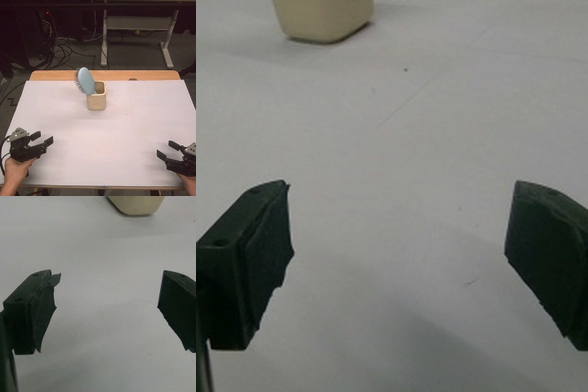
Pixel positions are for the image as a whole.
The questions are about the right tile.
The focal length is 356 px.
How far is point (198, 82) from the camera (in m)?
0.318
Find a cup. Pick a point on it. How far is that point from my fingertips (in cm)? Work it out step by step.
Where the fingertips would meet: at (398, 216), depth ≈ 11.2 cm
Cup: at (322, 18), depth ≈ 32.1 cm
Ahead = object depth - fingertip depth = 32.1 - 11.2 = 20.9 cm
Right of the fingertips ≈ -5.2 cm
Down from the fingertips ≈ -16.7 cm
Straight-line distance = sqrt(ahead^2 + right^2 + down^2) = sqrt(20.9^2 + (-5.2)^2 + (-16.7)^2) = 27.3 cm
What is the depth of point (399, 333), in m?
0.127
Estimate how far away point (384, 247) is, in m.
0.156
